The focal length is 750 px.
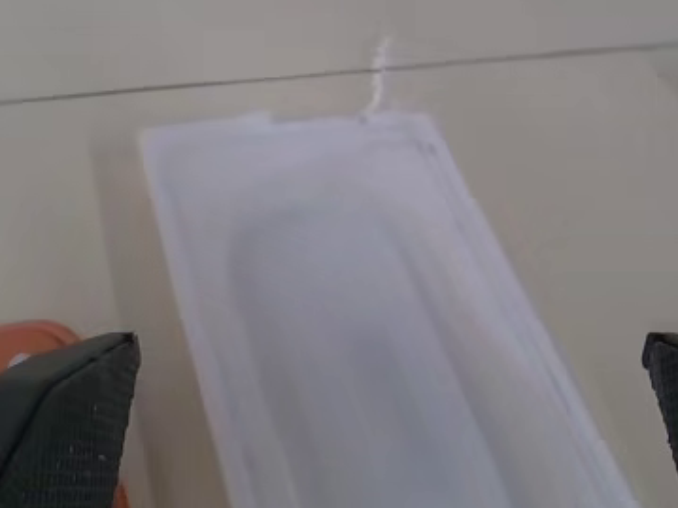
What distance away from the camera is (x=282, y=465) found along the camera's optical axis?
0.543 ft

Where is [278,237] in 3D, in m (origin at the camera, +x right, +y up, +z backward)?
(-0.017, 0.005, -0.207)

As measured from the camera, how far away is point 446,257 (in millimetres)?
214

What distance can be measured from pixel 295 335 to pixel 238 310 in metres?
0.016

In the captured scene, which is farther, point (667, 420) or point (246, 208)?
point (246, 208)

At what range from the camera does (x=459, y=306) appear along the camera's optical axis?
20.5cm

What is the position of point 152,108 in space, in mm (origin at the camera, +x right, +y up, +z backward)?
(-55, 43, -222)

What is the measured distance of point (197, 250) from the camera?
19.6 centimetres

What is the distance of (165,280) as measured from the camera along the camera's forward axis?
18.8cm

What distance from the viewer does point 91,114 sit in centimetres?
21.5

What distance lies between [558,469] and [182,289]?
0.103 m

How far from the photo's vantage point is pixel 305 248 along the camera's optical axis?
0.207 metres

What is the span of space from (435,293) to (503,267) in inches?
0.94

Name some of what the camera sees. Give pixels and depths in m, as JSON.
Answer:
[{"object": "flat white card", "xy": [399, 422], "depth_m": 0.180}]

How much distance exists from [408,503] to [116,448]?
9.4cm

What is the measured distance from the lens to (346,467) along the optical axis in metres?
0.170

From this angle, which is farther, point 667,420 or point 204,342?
point 204,342
